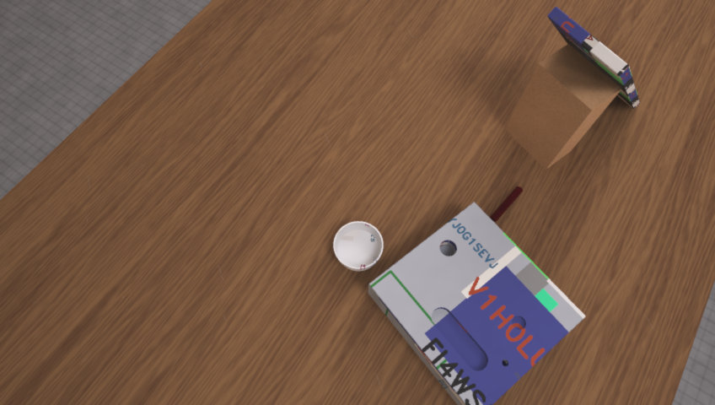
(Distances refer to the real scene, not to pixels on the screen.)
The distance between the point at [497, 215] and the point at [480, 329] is 10.7 cm.
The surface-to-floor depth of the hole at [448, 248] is 1.4 cm.
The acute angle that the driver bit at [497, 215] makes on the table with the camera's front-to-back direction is 43°.
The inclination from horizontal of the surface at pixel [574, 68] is 0°.
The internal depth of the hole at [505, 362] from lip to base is 0.6 cm.
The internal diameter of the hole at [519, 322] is 1.0 cm.
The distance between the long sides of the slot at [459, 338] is 1.6 cm.
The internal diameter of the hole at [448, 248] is 1.3 cm.
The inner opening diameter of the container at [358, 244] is 3.8 cm.
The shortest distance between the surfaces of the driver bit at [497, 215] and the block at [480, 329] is 1.4 cm.
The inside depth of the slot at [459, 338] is 0.5 cm.
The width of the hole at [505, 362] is 0.5 cm.
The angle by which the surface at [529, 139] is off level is 90°.
